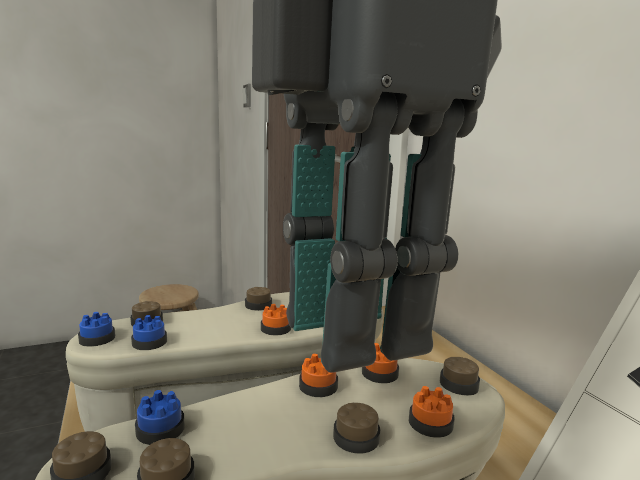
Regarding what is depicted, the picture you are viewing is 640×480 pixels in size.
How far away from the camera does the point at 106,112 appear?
2.07 meters

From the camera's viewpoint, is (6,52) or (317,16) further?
(6,52)

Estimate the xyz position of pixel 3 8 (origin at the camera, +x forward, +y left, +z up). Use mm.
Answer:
(1830, 1305, 955)

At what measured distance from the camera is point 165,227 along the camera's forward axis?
7.528 ft

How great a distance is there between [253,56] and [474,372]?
0.23 meters

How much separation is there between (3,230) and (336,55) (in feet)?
7.72

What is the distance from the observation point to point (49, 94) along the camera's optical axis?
6.437 ft

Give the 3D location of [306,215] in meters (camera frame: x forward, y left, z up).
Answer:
(0.214, 0.007, 0.012)

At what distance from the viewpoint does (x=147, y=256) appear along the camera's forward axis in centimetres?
229.3

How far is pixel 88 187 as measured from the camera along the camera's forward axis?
83.08 inches

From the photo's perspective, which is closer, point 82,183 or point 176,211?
point 82,183

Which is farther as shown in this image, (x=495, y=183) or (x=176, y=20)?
(x=176, y=20)

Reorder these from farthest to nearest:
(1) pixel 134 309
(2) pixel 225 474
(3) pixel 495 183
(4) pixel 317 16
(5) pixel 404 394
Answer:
(3) pixel 495 183, (1) pixel 134 309, (5) pixel 404 394, (2) pixel 225 474, (4) pixel 317 16

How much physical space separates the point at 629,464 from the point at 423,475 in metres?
0.17

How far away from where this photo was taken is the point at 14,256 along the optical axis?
2057mm

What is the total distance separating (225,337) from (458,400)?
0.577 ft

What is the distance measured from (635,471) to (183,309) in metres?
2.23

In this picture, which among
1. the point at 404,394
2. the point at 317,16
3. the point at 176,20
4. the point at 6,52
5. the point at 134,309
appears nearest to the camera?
the point at 317,16

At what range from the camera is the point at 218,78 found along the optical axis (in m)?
2.21

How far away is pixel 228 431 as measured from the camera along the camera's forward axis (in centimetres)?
24.0

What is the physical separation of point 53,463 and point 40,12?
2.26m

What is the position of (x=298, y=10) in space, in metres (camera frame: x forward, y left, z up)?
(0.152, 0.007, 0.078)

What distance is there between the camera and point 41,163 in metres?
2.01
